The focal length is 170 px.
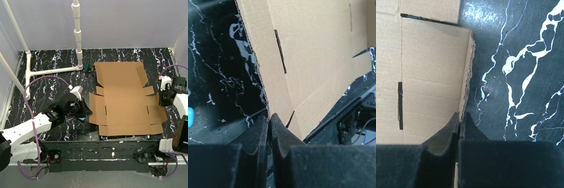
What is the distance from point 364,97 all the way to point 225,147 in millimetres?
533

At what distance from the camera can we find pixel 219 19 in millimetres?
212

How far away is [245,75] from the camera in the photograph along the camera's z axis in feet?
0.80

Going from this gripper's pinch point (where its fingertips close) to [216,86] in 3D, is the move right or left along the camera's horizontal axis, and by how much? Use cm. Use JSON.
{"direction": "left", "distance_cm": 7.5}

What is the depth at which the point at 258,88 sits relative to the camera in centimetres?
26.2

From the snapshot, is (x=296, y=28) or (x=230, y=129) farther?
(x=296, y=28)

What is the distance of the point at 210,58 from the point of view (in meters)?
0.21

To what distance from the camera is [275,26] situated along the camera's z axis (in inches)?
9.64

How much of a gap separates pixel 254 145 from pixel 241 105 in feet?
0.58

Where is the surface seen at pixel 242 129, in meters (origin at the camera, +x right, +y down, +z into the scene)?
(-0.059, 0.052, 0.249)

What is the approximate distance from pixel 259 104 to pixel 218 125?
2.77 inches

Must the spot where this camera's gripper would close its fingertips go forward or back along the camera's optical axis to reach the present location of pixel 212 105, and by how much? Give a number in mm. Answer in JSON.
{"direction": "forward", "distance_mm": 68}

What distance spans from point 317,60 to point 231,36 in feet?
0.57

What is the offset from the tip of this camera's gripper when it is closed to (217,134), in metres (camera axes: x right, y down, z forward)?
(-0.077, 0.036, 0.076)

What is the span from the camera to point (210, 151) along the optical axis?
3.2 centimetres

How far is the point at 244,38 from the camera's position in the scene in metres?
0.24

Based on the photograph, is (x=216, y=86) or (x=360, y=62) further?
(x=360, y=62)

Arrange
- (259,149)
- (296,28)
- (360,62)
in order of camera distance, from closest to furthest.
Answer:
(259,149) < (296,28) < (360,62)

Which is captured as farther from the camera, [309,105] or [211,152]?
[309,105]

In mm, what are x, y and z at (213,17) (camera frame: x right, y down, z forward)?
(-86, -97, 207)

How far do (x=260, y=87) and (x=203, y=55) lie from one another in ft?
0.31

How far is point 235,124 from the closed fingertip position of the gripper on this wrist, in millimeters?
111

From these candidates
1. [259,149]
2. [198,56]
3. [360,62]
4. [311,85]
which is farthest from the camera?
[360,62]

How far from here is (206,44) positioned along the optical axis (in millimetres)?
205

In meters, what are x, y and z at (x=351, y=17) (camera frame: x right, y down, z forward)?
(0.161, -0.178, 0.401)

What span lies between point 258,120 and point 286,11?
0.20 meters

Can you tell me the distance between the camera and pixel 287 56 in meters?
0.28
